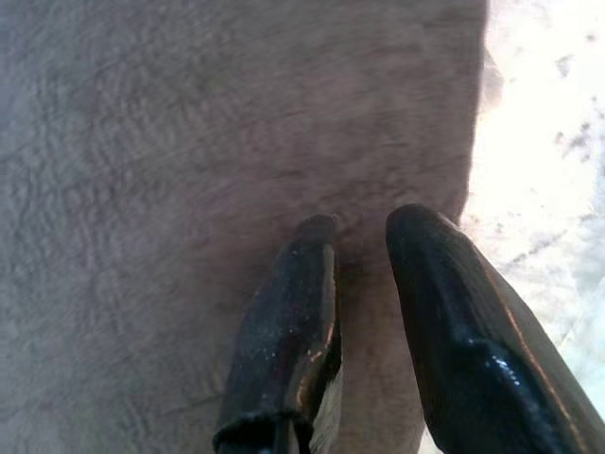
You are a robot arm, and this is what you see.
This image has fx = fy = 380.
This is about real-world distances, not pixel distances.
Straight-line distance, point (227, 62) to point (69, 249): 6.6 cm.
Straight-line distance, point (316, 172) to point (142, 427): 8.5 cm.
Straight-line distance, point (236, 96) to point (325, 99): 2.5 cm.
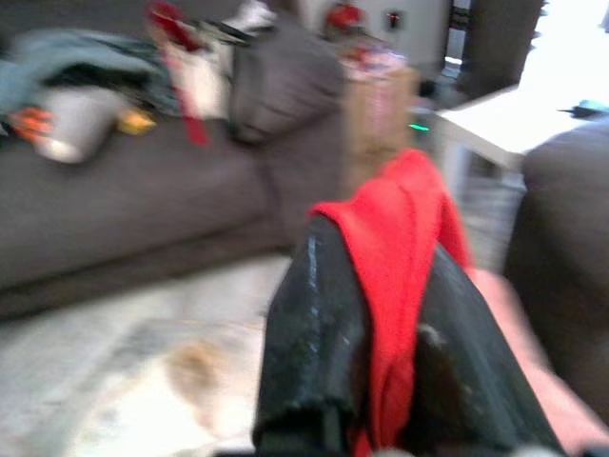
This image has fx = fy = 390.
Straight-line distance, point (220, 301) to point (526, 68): 102.9 cm.
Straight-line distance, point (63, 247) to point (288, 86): 60.4 cm.
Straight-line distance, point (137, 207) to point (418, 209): 85.7 cm.
